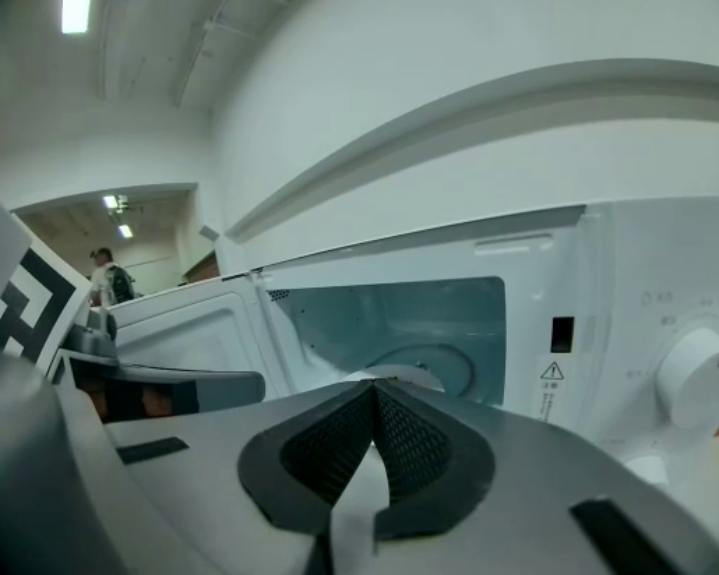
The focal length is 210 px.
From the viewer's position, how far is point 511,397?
0.114m

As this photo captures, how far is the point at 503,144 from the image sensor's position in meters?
0.594

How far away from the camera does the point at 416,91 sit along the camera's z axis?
60.2cm

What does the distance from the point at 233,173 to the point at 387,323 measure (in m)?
2.062

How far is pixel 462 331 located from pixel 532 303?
328 mm

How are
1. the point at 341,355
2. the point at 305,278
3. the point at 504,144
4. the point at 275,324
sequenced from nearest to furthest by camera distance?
the point at 305,278 < the point at 275,324 < the point at 341,355 < the point at 504,144

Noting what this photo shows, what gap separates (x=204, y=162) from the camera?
192.9 centimetres

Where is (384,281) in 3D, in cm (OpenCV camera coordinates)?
(1.8, -0.4, 15.4)

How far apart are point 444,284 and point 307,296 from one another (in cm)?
26.2

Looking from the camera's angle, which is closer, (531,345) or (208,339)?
(531,345)

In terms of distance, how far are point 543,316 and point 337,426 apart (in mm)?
116

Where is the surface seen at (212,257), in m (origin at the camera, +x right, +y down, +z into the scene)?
(-2.103, -0.399, 2.702)

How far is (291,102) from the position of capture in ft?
3.338

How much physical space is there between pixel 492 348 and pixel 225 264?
2556 mm

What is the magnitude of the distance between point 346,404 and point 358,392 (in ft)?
0.035

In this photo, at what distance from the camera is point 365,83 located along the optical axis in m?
0.711

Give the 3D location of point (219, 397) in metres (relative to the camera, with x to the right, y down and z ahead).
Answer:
(-0.083, 0.066, 0.107)

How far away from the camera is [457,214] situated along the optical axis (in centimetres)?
79.0

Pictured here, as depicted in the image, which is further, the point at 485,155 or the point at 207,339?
the point at 485,155

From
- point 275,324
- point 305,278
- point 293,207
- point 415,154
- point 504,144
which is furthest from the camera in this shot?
point 293,207

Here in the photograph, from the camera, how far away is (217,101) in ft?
5.578

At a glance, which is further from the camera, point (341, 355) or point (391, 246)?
point (341, 355)

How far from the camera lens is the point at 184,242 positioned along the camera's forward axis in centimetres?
326.7
